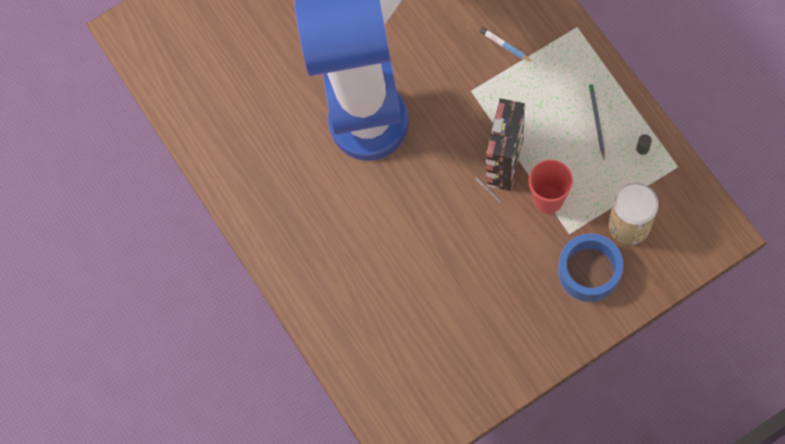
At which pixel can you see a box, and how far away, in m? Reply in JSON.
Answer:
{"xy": [504, 144], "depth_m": 2.207}

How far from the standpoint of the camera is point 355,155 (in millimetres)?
2374

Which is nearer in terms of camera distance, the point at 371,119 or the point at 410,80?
the point at 371,119

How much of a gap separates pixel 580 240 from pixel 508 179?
14.7cm

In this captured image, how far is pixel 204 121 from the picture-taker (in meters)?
2.430

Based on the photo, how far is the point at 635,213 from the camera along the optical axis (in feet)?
7.243

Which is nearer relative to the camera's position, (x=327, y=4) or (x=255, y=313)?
(x=327, y=4)

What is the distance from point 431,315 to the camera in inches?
90.94

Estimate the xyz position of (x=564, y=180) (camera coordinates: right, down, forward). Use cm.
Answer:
(26.9, -6.4, 229.8)

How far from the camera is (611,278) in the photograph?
2.257m

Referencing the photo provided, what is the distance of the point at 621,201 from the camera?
2215mm

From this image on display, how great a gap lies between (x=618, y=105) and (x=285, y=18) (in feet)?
1.889

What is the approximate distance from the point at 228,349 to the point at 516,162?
0.922m

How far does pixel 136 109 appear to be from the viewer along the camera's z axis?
10.329ft

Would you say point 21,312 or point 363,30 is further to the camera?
point 21,312

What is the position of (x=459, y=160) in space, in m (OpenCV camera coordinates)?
(0.109, -0.100, 2.380)

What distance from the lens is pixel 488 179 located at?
2.329m

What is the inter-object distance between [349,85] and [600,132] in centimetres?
51.8
